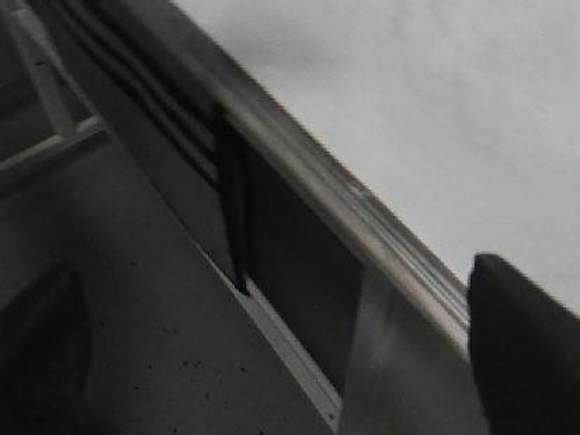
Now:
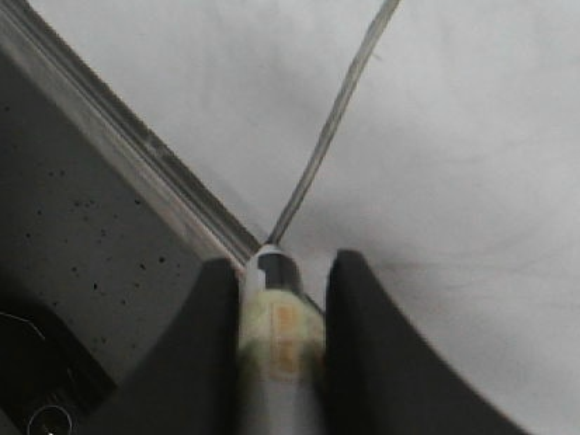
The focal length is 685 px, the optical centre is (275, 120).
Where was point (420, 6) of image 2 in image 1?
[570, 69]
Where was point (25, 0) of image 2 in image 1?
[260, 88]
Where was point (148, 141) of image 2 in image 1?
[348, 184]
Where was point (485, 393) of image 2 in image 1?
out of view
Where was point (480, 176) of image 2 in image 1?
out of view
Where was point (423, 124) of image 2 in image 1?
[575, 154]
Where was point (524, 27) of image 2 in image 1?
out of view
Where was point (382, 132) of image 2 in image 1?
[542, 163]
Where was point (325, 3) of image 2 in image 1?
[496, 72]
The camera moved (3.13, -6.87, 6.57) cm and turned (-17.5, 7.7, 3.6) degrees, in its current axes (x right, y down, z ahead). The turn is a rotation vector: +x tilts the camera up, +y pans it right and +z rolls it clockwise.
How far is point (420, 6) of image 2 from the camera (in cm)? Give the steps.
In image 1: (570, 69)
Lens distortion: small
Corrected for the turn = (570, 69) rotated by (17.5, -7.7, -3.6) degrees = (473, -162)
Disparity in y = -162 - 6 = -168 px
Pixels from centre = -162 - 120 = -282 px
Depth = (focal length · move down - pixels from centre · move ahead) / disparity = (685 · (-6.87) - (-282) · 6.57) / (-168) = (-4705.95 - (-1852.74)) / (-168) = -2853.21 / (-168) = 17.0 cm
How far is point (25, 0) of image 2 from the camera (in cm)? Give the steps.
In image 1: (260, 88)
Lens distortion: small
Corrected for the turn = (260, 88) rotated by (17.5, -7.7, -3.6) degrees = (153, -130)
Disparity in y = -130 - 0 = -130 px
Pixels from centre = -130 - 120 = -250 px
Depth = (focal length · move down - pixels from centre · move ahead) / disparity = (685 · (-6.87) - (-250) · 6.57) / (-130) = (-4705.95 - (-1642.5)) / (-130) = -3063.45 / (-130) = 23.6 cm
